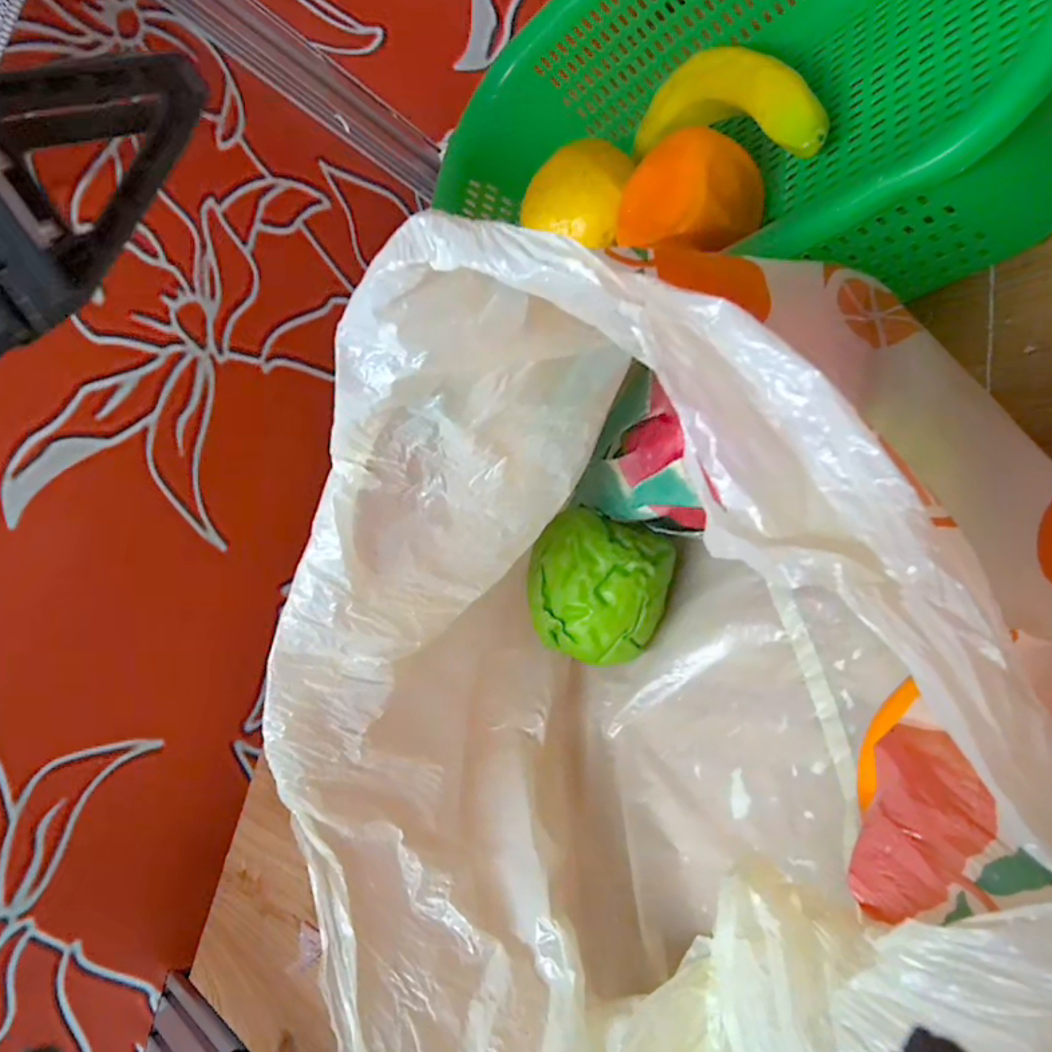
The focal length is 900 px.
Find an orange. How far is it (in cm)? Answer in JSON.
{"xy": [695, 188], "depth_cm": 44.3}
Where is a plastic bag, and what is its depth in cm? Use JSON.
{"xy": [525, 835], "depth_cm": 38.0}
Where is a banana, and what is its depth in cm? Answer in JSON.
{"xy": [730, 82], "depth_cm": 47.6}
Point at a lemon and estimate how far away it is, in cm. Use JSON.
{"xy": [569, 205], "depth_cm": 50.2}
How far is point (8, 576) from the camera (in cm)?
68.5
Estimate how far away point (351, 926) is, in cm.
34.3
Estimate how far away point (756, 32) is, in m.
0.505
